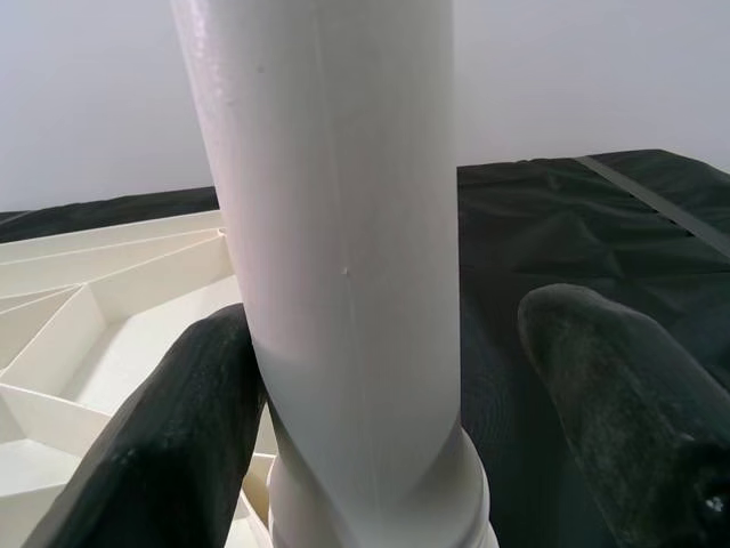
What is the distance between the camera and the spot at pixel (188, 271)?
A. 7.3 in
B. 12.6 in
B.
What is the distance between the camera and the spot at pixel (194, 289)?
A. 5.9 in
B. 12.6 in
B.
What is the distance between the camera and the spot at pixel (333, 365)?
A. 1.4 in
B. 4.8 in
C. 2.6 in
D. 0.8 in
C.
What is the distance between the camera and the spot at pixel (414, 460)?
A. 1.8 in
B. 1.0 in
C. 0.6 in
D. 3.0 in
D.
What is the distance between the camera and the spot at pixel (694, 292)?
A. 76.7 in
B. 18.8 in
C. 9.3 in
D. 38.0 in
C.
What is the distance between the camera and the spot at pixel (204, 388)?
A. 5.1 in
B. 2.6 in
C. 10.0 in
B.
